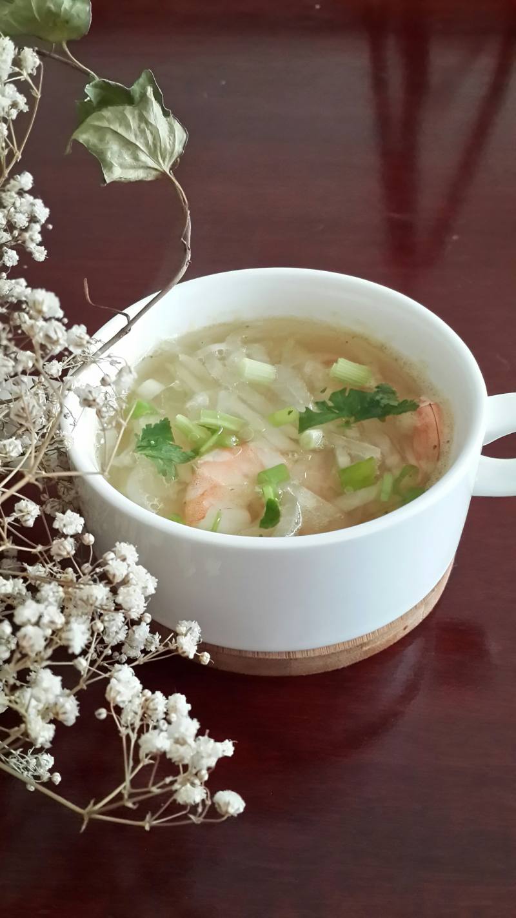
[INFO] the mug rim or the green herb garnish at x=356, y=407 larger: mug rim
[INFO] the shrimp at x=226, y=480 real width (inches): 1
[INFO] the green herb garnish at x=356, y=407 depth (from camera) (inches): 18
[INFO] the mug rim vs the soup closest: mug rim
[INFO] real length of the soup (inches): 4
